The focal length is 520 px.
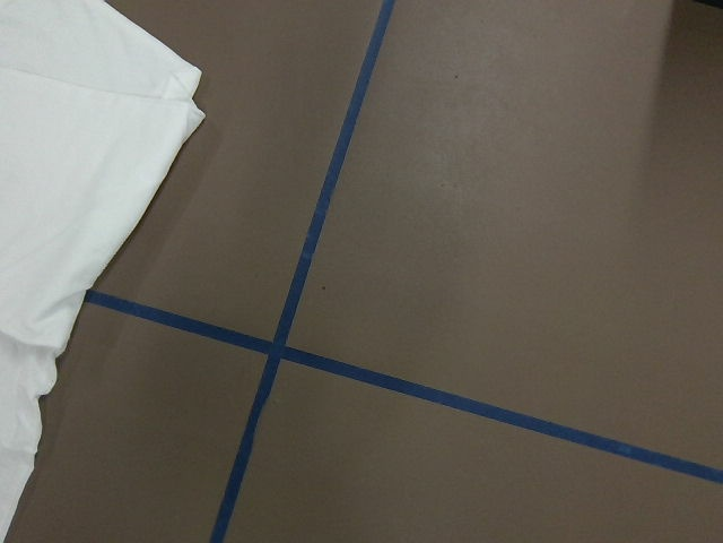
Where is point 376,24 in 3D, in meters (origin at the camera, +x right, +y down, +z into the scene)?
(0.012, -0.215, 0.457)

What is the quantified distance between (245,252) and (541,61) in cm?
30.4

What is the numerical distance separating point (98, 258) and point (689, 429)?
475mm

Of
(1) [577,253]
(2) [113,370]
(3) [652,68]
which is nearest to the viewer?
(2) [113,370]

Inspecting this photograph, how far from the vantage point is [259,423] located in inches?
15.62

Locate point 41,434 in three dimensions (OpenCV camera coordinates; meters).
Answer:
(-0.240, 0.123, 0.389)

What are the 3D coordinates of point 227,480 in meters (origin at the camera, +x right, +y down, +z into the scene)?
(-0.101, 0.156, 0.389)

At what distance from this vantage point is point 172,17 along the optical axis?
452mm

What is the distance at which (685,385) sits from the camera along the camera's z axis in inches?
16.28

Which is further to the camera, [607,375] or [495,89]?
[495,89]

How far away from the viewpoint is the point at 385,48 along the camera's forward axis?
454 mm

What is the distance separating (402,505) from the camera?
1.282ft

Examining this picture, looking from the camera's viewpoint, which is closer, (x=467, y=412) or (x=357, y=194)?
(x=467, y=412)

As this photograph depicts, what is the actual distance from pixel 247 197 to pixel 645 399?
1.166 ft

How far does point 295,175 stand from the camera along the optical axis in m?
0.432

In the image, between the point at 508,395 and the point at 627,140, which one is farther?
the point at 627,140

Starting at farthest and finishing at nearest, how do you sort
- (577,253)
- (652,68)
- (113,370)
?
(652,68) → (577,253) → (113,370)

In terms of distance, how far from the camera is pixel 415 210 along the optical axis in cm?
43.0

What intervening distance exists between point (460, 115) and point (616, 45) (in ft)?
0.517

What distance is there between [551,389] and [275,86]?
336 mm

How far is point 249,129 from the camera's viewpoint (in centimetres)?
43.7

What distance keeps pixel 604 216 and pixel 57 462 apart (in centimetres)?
47.0

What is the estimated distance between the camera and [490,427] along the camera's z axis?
0.403m
